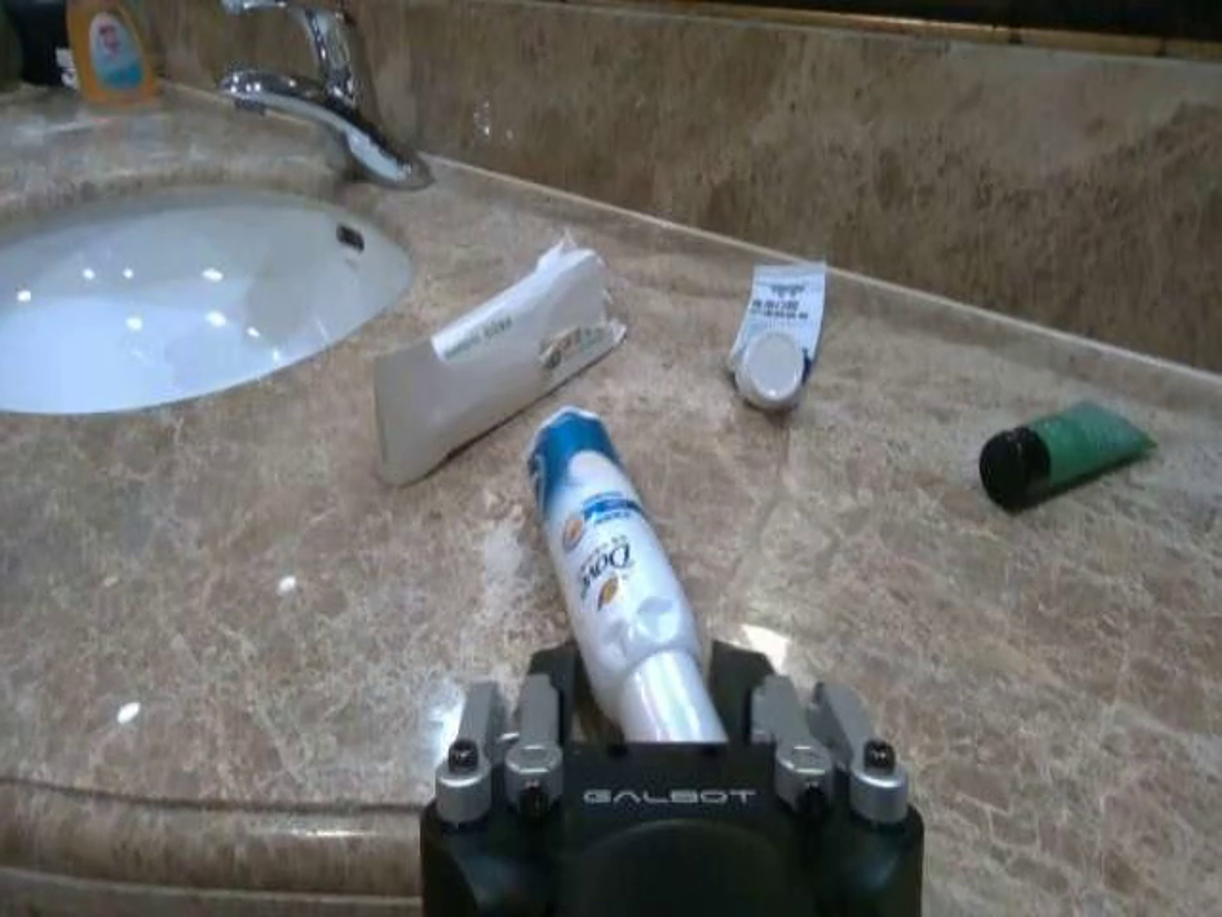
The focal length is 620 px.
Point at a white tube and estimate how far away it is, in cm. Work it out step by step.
Location: (625, 600)
Opposite edges: (566, 599), (670, 567)
Size in pixels = √((670 − 566)² + (599 − 567)²) = 109 px
Real size ≈ 3.7 cm
Depth = focal length × real size / size in pixels = 620 × 3.7 / 109 = 21.0 cm
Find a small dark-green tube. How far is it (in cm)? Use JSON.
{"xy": [1045, 457], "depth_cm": 28.1}
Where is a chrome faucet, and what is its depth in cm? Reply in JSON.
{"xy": [340, 104], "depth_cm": 57.9}
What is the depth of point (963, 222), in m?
0.412
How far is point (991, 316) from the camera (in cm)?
41.6
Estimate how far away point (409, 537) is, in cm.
27.1
